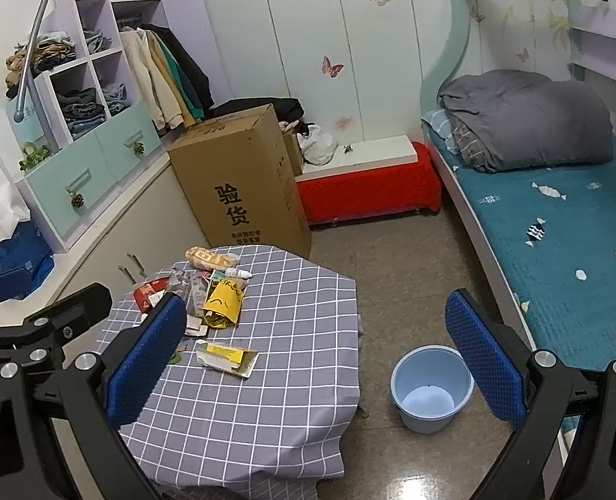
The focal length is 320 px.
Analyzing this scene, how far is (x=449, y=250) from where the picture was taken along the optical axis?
1533 millimetres

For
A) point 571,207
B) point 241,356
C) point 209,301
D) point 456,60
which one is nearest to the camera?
point 241,356

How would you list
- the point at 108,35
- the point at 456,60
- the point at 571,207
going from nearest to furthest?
1. the point at 571,207
2. the point at 108,35
3. the point at 456,60

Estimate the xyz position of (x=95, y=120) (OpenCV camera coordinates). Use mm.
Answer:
(-845, -473, 965)

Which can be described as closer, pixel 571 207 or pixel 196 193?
pixel 571 207

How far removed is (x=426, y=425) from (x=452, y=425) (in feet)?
0.58

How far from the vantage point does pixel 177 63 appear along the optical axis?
135.8 centimetres

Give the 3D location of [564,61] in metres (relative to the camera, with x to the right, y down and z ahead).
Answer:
(1.681, -1.140, 1.271)

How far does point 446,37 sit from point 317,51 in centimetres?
76.3

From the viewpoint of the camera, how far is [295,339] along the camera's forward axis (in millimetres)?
530

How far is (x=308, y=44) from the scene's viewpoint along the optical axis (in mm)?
1508

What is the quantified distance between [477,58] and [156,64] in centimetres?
177.0

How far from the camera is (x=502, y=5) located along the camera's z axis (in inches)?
45.47

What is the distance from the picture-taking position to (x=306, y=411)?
423 mm

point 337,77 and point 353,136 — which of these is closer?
point 337,77

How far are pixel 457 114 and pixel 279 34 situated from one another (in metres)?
1.07

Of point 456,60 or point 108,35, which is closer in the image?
point 108,35

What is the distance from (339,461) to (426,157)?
1.59 meters

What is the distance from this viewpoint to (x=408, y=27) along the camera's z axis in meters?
1.37

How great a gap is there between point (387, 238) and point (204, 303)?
1.30 meters

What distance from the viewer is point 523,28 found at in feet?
3.97

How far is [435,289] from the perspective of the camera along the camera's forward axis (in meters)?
1.38

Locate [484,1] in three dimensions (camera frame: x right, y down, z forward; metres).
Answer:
(1.018, -1.368, 1.169)
